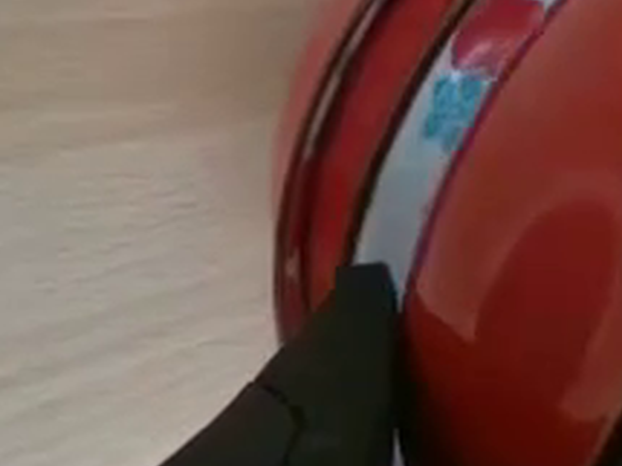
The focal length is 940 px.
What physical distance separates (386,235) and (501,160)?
0.03 meters

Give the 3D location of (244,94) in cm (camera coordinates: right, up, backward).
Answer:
(-1.2, 2.5, -16.6)

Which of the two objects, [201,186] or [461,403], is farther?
[201,186]

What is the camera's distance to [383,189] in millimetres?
104

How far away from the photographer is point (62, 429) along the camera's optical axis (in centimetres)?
17.8

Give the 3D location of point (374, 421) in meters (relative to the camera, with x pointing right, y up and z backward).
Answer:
(0.005, -0.014, -0.070)

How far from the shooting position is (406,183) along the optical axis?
0.334 feet

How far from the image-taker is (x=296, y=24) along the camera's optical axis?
16.5 centimetres

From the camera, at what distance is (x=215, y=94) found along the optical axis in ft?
0.54

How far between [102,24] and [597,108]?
100 mm

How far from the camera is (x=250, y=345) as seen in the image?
0.616ft

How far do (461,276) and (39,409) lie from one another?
0.381 ft

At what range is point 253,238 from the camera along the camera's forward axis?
0.586 ft

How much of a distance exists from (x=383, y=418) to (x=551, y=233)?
0.02 m

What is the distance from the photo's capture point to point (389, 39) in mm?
109

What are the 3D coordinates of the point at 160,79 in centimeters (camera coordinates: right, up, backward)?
(-2.5, 2.6, -15.9)

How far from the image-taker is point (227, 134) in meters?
0.17
